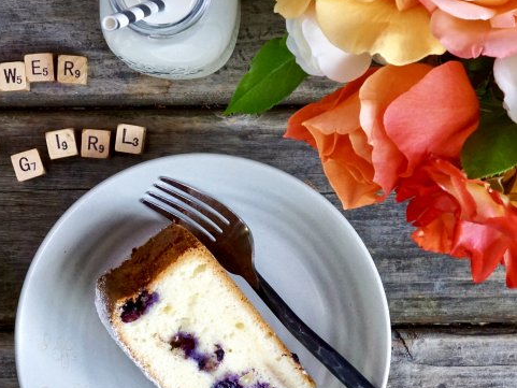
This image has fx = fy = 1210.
The camera sees the black fork at (242,264) at a depth of 601 millimetres.
The depth of the striped paper straw at (132,14) is 518 millimetres.
Of the fork handle at (354,382) and the orange rose at (387,126), the more distant from the viewpoint is the fork handle.
The estimated width of the striped paper straw at (132,14) is 6 millimetres.
